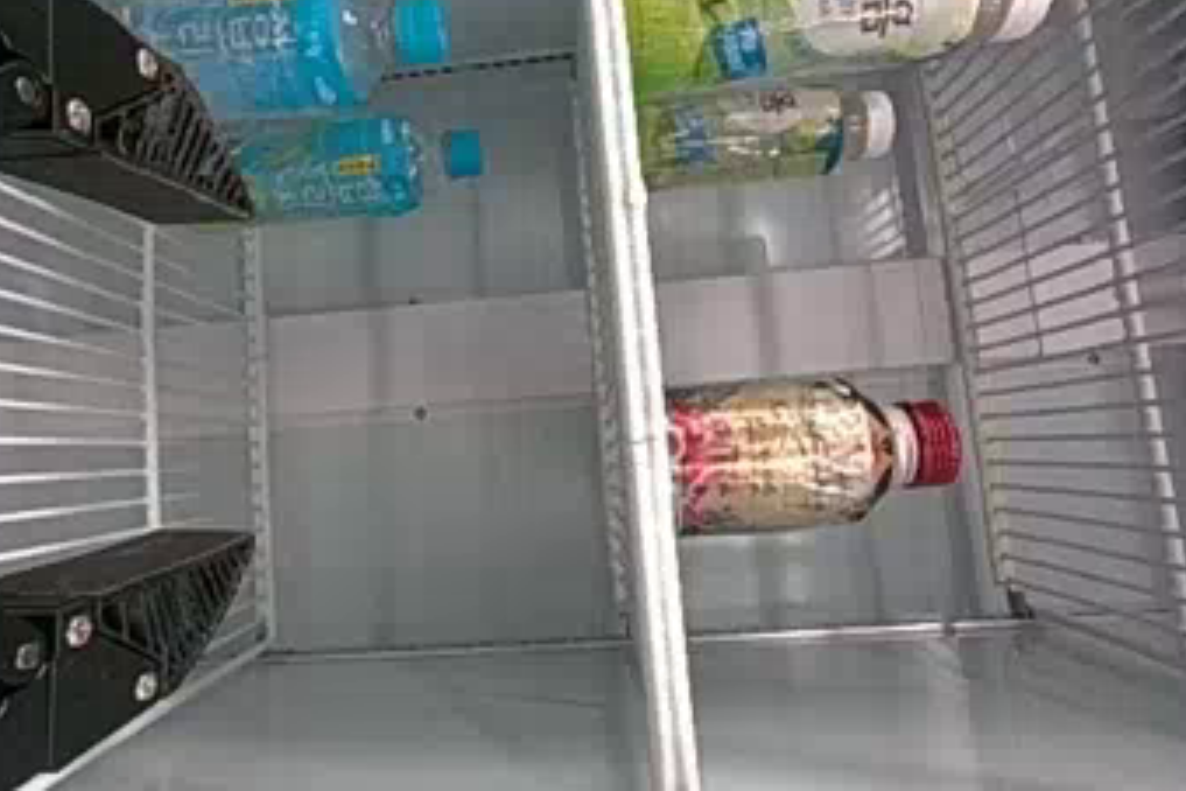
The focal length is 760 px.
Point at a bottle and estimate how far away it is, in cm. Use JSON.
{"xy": [795, 449], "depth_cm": 30.9}
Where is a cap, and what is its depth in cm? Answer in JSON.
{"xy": [418, 22], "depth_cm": 35.3}
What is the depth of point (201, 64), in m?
0.34
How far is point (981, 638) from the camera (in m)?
0.51
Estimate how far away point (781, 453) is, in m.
0.31
